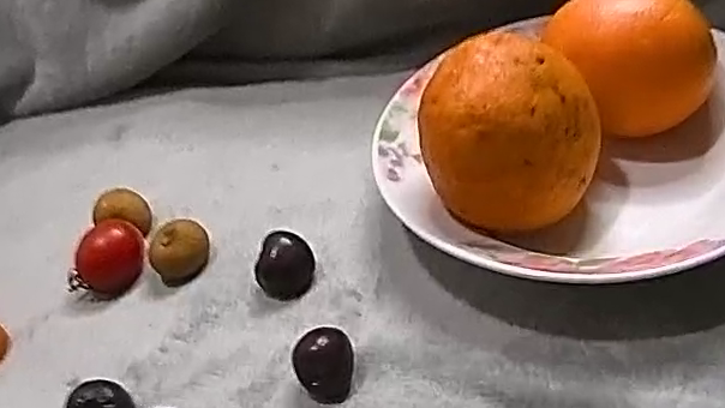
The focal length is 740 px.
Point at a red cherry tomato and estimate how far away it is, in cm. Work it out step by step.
Location: (107, 261)
Edges: (102, 295), (117, 220)
Apparent size = √((117 − 102)² + (295 − 220)²) = 76 px
Real size ≈ 3.4 cm
Distance = focal length × real size / apparent size = 740 × 3.4 / 76 = 33.1 cm
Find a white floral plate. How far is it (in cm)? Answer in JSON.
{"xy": [688, 196], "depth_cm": 27.3}
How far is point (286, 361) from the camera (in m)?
0.27
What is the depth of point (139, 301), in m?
0.32
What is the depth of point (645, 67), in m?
0.27
